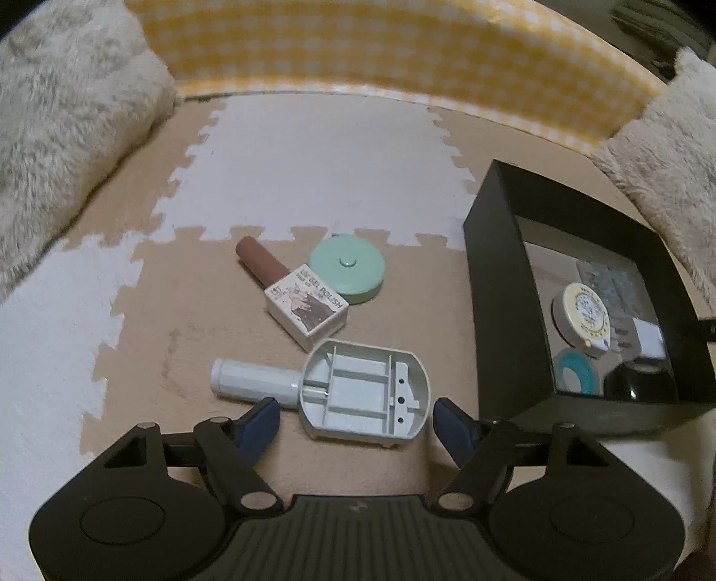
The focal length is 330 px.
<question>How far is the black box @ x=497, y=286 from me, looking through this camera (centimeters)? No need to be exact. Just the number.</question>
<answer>18</answer>
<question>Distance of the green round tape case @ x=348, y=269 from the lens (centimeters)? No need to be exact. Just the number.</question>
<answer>21</answer>
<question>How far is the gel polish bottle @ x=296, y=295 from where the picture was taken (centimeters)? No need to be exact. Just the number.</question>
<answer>18</answer>
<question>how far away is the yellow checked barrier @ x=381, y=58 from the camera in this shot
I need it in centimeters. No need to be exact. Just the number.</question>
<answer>34</answer>
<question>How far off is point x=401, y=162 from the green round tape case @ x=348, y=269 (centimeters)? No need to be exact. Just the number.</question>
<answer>17</answer>
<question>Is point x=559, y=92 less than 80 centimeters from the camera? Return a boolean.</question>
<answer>True</answer>
